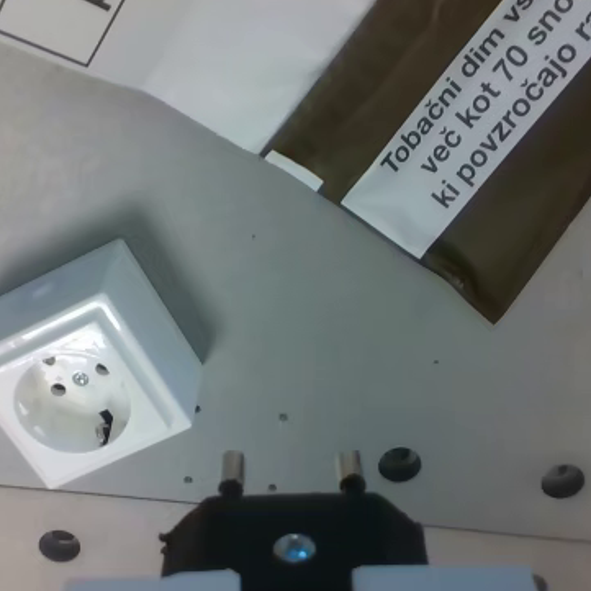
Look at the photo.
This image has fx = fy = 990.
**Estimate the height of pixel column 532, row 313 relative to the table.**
It's 0.0 centimetres up.

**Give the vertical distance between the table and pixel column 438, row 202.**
Its height is 1.8 centimetres.

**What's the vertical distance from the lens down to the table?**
The camera is at 35.1 centimetres.

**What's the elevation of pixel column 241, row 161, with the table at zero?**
Its height is 0.0 centimetres.

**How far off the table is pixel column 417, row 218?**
Its height is 1.6 centimetres.

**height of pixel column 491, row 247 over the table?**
Its height is 2.4 centimetres.

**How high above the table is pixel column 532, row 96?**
It's 2.0 centimetres up.

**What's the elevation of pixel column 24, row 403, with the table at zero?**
It's 4.5 centimetres up.

